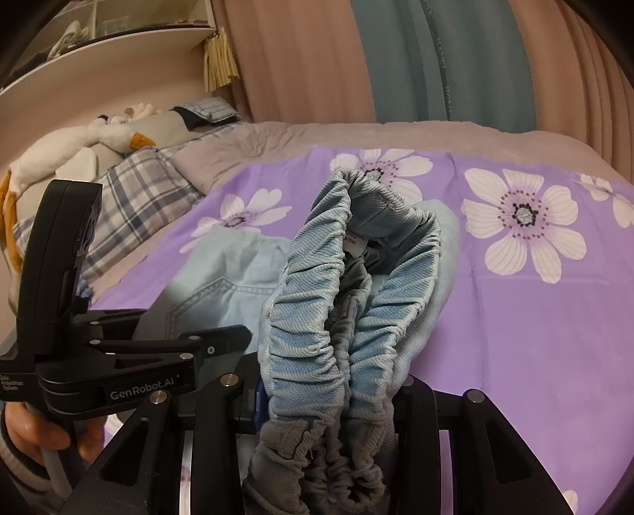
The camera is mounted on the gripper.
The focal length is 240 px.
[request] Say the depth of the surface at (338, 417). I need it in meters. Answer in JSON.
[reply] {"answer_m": 0.071}
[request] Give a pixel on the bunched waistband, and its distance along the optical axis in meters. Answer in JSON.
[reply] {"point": [313, 300], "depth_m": 0.077}
